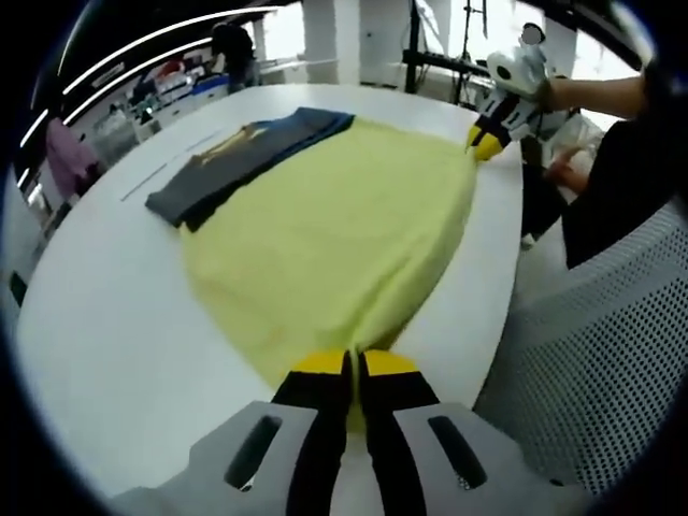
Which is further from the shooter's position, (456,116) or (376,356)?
(456,116)

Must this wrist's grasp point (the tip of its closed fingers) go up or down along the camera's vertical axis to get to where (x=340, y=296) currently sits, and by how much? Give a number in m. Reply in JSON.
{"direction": "up", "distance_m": 0.025}

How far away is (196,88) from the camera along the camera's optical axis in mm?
1637

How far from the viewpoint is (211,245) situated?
16.9 centimetres

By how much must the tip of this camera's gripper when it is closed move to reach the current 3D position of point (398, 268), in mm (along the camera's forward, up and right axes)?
(19, 40, 31)

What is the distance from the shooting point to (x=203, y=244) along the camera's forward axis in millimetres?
170

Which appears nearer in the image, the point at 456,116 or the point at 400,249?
the point at 400,249

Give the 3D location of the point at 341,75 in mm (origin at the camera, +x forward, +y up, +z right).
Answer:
(3190, 3175, -221)

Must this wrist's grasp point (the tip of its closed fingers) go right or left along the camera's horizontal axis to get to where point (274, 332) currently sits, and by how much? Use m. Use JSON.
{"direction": "left", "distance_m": 0.043}

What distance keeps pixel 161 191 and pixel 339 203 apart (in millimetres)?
282

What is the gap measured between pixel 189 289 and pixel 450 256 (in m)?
0.207

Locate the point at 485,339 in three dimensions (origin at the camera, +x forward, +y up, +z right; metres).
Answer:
(0.117, -0.054, 0.082)

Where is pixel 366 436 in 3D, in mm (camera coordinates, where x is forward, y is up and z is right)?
(85, -91, 6)

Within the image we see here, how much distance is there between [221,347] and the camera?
4.68 inches

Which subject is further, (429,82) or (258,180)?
(429,82)

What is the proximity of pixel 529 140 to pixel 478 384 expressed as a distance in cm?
162.1

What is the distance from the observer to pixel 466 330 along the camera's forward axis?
124 mm

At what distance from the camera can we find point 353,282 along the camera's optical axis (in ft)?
0.458

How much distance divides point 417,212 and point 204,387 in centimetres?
20.8

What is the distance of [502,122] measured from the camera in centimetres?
22.4

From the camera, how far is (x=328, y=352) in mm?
102

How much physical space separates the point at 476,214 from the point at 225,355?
23.6cm

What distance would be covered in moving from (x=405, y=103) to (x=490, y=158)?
0.940 ft

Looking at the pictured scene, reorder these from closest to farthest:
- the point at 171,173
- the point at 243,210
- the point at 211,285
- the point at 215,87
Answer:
1. the point at 211,285
2. the point at 243,210
3. the point at 171,173
4. the point at 215,87

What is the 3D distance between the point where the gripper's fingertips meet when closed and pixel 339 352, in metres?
0.023

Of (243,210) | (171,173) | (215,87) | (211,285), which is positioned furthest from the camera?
(215,87)

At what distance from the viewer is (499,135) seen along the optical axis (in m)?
0.227
